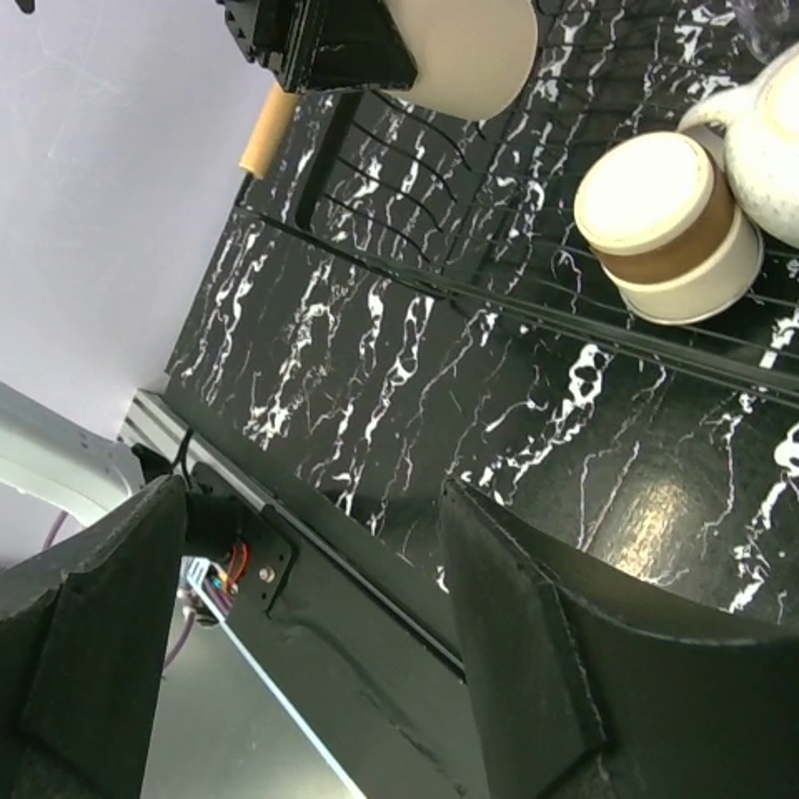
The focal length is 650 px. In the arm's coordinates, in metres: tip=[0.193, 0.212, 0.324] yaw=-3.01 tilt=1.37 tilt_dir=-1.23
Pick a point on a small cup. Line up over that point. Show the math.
Small cup: pixel (661, 220)
Going straight down, the gripper lands at: (725, 600)
Gap right in the picture ≈ 0.043 m (as if seen from straight overhead; perspective puts the point's pixel left of the landing spot)
Gap up in the picture ≈ 0.164 m
Picture right, in the arm's axes = (cos(yaw), sin(yaw)) = (cos(-3.01), sin(-3.01)) = (-0.991, -0.131)
Picture up, in the arm's axes = (-sin(yaw), cos(yaw)) = (0.131, -0.991)
Move = gap right * picture right + gap up * picture up = 0.043 * (-0.991, -0.131) + 0.164 * (0.131, -0.991) = (-0.021, -0.168) m
Goal = tip + move = (0.193, 0.212) + (-0.021, -0.168) = (0.172, 0.044) m
Distance to move = sqrt((-0.021)^2 + (-0.168)^2) = 0.169 m
Already lined up (within 0.02 m)? 0.169 >= 0.02, so no
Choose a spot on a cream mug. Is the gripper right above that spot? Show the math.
Cream mug: pixel (779, 120)
Going straight down, the gripper lands at: (725, 600)
Gap right in the picture ≈ 0.097 m
Gap up in the picture ≈ 0.188 m
Picture right, in the arm's axes = (cos(yaw), sin(yaw)) = (cos(-3.01), sin(-3.01)) = (-0.991, -0.131)
Picture up, in the arm's axes = (-sin(yaw), cos(yaw)) = (0.131, -0.991)
Move = gap right * picture right + gap up * picture up = 0.097 * (-0.991, -0.131) + 0.188 * (0.131, -0.991) = (-0.071, -0.199) m
Goal = tip + move = (0.193, 0.212) + (-0.071, -0.199) = (0.122, 0.013) m
Distance to move = sqrt((-0.071)^2 + (-0.199)^2) = 0.211 m
Lined up (within 0.02 m)? 0.211 >= 0.02, so no
